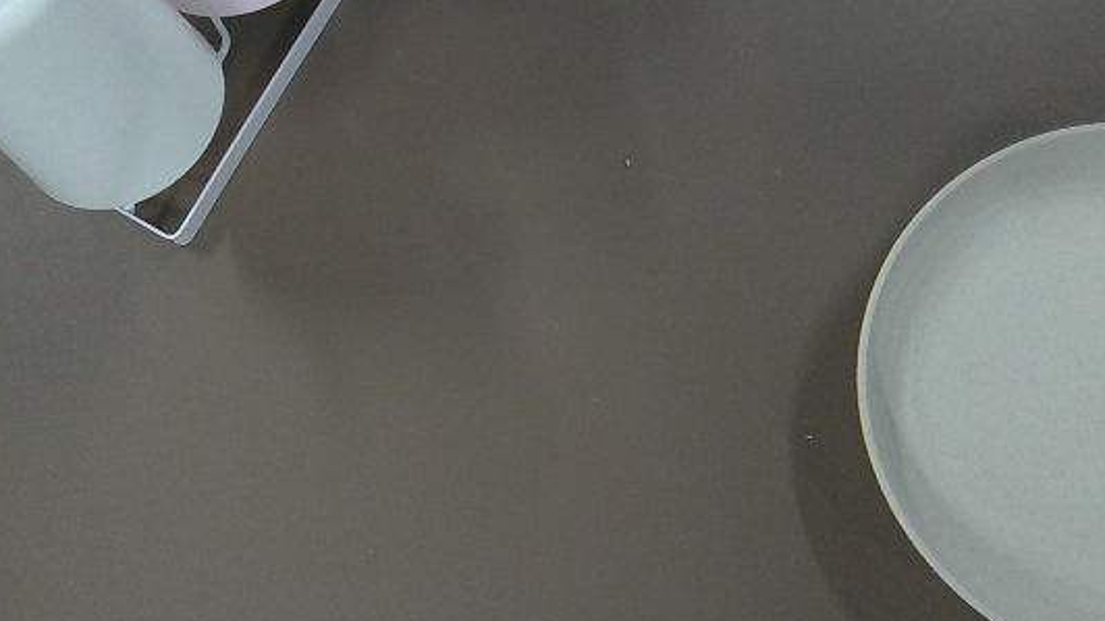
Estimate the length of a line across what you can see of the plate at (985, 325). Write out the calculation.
True span ≈ 16.5 cm
Edges: (982, 160), (982, 613)
Span in the image = 613 − 160 = 453 px
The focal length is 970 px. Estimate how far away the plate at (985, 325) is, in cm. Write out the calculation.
Depth = focal length × true span / span in the image = 970 × 16.5 / 453 = 35.3 cm
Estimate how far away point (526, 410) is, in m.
0.386
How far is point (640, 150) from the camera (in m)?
0.398
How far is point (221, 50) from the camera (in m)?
0.412
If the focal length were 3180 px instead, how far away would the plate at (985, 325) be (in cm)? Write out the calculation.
Depth = focal length × true span / span in the image = 3180 × 16.5 / 453 = 115.8 cm
